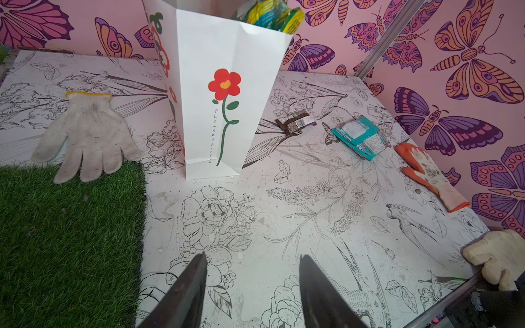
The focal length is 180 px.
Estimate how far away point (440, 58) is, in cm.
62.3
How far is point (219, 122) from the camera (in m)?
0.27
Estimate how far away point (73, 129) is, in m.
0.35
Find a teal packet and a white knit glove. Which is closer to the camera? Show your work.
Teal packet: at (359, 134), depth ≈ 54.1 cm
White knit glove: at (93, 128), depth ≈ 36.1 cm
Comparison: 36.1 < 54.1
Closer: white knit glove
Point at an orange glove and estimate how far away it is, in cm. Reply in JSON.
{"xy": [425, 173], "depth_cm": 54.5}
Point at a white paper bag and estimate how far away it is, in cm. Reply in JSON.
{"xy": [219, 56], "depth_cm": 19.5}
